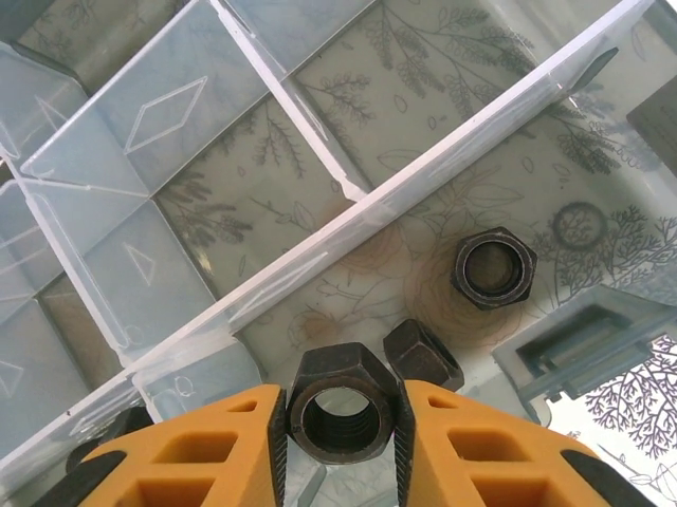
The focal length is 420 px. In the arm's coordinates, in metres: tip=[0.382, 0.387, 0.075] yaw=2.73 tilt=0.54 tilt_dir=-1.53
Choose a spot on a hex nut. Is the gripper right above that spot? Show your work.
Hex nut: pixel (417, 354)
Where the gripper would land: (381, 350)
Gap right in the image ~ 0.014 m
Gap up in the image ~ 0.005 m
Image right, in the arm's axes = (cos(yaw), sin(yaw)) = (cos(2.73), sin(2.73)) = (-0.916, 0.400)
Image up, in the arm's axes = (-sin(yaw), cos(yaw)) = (-0.400, -0.916)
Move = gap right * image right + gap up * image up = 0.014 * (-0.916, 0.400) + 0.005 * (-0.400, -0.916) = (-0.015, 0.001) m
Target = tip + move = (0.382, 0.387) + (-0.015, 0.001) = (0.367, 0.388) m
Length of the move = sqrt((-0.015)**2 + 0.001**2) = 0.015 m
Lined up (within 0.02 m)? 0.015 < 0.02, so yes
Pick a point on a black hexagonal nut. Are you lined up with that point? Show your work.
Black hexagonal nut: pixel (515, 289)
Where the gripper would land: (381, 350)
Gap right in the image ~ 0.043 m
Gap up in the image ~ 0.023 m
Image right, in the arm's axes = (cos(yaw), sin(yaw)) = (cos(2.73), sin(2.73)) = (-0.916, 0.400)
Image up, in the arm's axes = (-sin(yaw), cos(yaw)) = (-0.400, -0.916)
Move = gap right * image right + gap up * image up = 0.043 * (-0.916, 0.400) + 0.023 * (-0.400, -0.916) = (-0.049, -0.004) m
Target = tip + move = (0.382, 0.387) + (-0.049, -0.004) = (0.333, 0.383) m
Length of the move = sqrt((-0.049)**2 + (-0.004)**2) = 0.049 m
Lined up (within 0.02 m)? 0.049 >= 0.02, so no
